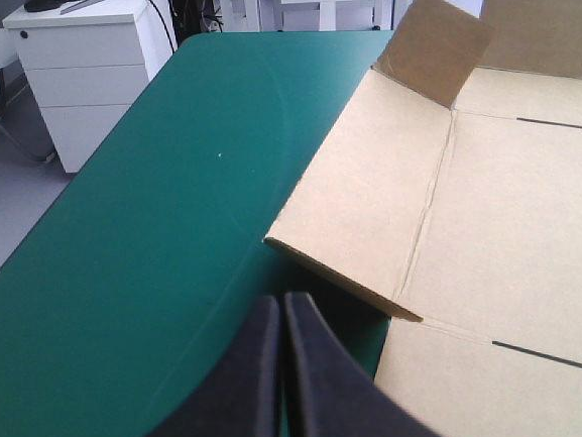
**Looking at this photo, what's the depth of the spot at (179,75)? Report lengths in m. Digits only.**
0.6

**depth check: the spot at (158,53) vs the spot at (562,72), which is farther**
spot at (158,53)

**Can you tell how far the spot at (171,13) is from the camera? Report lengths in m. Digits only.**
2.0

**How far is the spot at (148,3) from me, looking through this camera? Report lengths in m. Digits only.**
1.6

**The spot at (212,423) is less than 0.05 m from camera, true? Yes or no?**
no

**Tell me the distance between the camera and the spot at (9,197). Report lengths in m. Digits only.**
1.8

